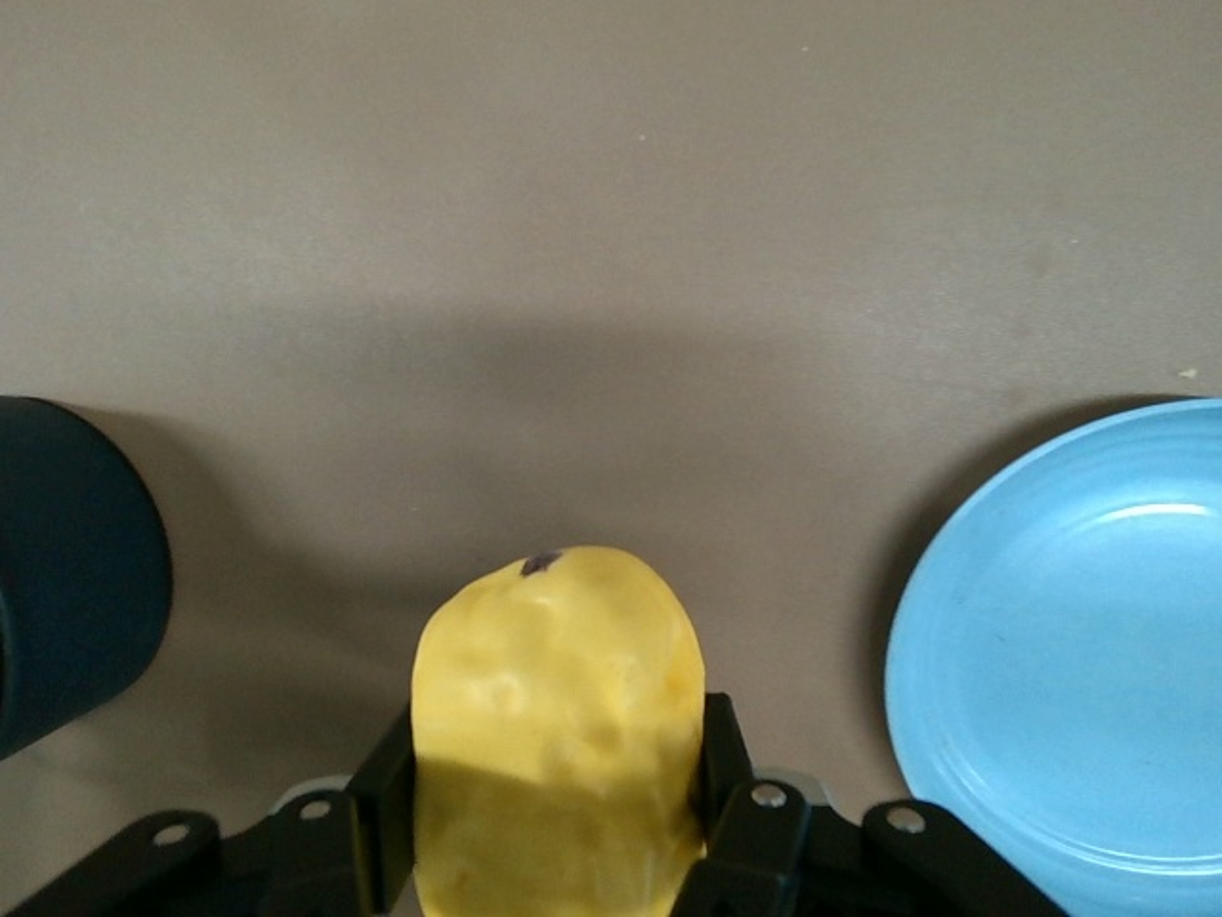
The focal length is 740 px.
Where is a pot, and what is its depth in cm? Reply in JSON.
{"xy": [67, 562], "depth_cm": 29.4}
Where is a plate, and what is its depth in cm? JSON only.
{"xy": [1068, 633], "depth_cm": 26.4}
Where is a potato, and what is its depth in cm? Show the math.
Position in the image: (554, 661)
Endpoints: (413, 731), (703, 731)
Span in the image = 703 − 413 = 290 px
True span ≈ 5.5 cm
Distance = focal length × true span ÷ span in the image = 740 × 5.5 ÷ 290 = 14.0 cm
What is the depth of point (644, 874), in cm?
13.2
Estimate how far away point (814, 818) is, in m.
0.11
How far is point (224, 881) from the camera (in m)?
0.10
